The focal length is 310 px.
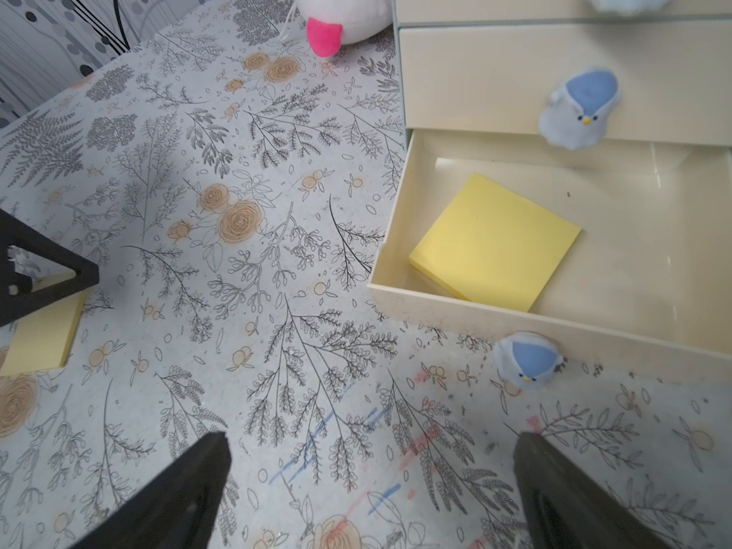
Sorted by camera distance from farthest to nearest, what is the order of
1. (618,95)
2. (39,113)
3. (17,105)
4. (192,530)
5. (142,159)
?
1. (17,105)
2. (39,113)
3. (142,159)
4. (618,95)
5. (192,530)

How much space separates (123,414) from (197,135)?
243 mm

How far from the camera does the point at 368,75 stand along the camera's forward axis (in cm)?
30.5

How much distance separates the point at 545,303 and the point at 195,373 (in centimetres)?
23.4

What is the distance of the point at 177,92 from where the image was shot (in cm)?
35.3

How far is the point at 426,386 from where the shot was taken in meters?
0.183

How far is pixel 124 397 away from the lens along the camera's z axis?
21.6 cm

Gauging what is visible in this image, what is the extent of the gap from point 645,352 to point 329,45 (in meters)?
0.320

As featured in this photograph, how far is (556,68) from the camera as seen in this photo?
13.8 cm

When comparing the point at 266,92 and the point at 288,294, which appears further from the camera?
the point at 266,92

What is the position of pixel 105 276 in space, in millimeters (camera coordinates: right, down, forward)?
(-220, 1, 263)

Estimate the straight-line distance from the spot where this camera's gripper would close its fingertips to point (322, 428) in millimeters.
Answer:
100

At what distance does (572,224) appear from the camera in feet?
0.618

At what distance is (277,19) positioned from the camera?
37.7 centimetres

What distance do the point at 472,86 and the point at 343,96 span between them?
178mm

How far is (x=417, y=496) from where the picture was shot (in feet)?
0.533

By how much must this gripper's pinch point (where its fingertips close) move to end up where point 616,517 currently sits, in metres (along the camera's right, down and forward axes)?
(0.049, -0.004, -0.033)

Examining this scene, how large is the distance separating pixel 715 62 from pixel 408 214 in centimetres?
14.5

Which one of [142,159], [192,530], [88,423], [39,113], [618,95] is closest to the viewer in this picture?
[192,530]

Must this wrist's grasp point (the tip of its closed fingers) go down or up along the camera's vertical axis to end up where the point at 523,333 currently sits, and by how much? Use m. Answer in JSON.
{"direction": "up", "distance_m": 0.024}

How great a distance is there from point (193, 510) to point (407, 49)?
18.5 cm

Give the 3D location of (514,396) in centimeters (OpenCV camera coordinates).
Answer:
(8.4, 6.4, 17.2)

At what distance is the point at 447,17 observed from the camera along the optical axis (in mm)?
133

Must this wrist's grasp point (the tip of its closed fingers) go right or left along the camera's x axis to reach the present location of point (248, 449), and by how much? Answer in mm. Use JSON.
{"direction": "left", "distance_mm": 73}

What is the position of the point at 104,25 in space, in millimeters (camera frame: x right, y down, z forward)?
(-367, -326, 439)

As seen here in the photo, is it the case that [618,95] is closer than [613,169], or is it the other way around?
[618,95]

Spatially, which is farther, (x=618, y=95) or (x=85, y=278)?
(x=85, y=278)
